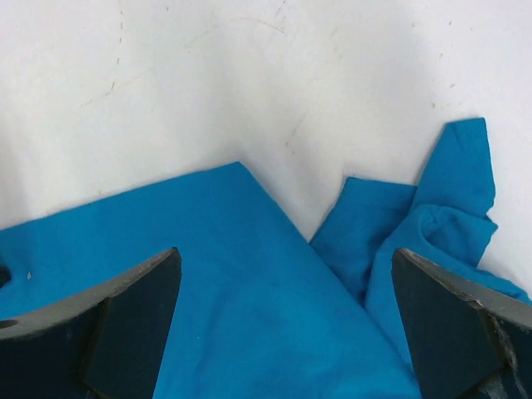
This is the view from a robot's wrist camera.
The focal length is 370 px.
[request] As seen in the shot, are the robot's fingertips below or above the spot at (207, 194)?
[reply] Below.
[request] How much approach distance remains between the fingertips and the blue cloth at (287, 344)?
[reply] Roughly 0.6 in.
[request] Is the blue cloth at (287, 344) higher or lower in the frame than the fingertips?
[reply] Lower.
